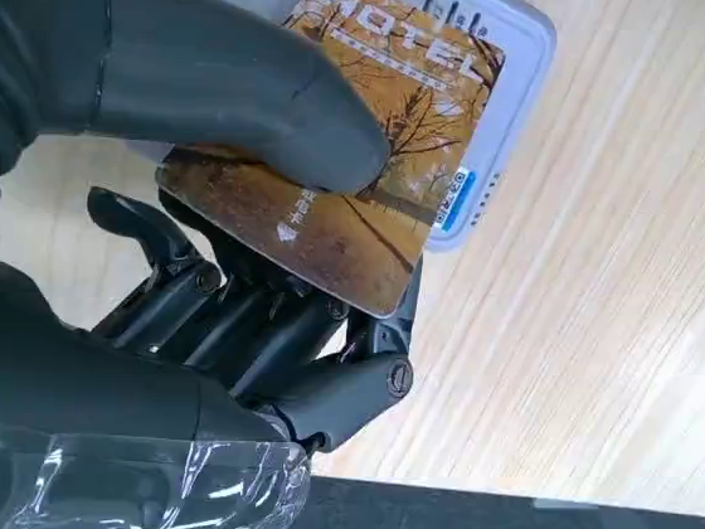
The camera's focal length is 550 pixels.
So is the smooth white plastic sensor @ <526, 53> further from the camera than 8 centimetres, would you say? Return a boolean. True
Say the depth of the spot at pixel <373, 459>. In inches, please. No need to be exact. Roughly 10 inches.
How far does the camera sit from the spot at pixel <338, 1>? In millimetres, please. Depth: 134 millimetres.
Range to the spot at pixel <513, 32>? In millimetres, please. The camera is 159 millimetres from the spot at pixel <513, 32>.
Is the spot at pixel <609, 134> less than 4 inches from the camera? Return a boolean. False
